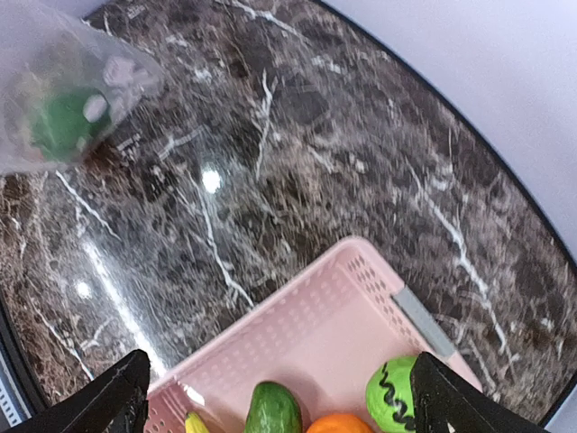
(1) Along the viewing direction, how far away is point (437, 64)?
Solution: Approx. 37.3 cm
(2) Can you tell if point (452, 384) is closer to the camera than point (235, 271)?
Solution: Yes
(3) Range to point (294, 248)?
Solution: Approx. 33.9 cm
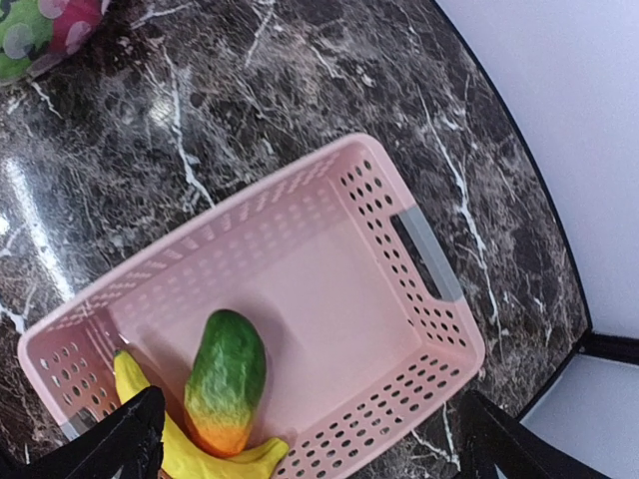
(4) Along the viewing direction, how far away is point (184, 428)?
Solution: Approx. 25.7 cm
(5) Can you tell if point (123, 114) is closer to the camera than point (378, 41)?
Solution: Yes
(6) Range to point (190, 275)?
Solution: Approx. 27.1 cm
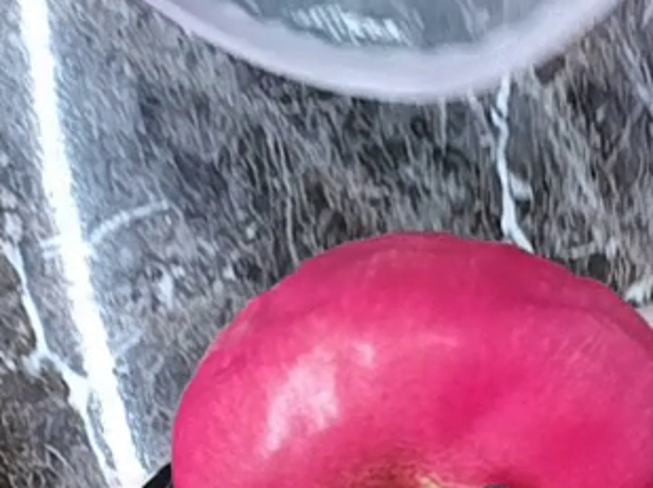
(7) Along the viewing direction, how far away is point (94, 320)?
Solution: Approx. 33.2 cm
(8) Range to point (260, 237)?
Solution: Approx. 32.7 cm
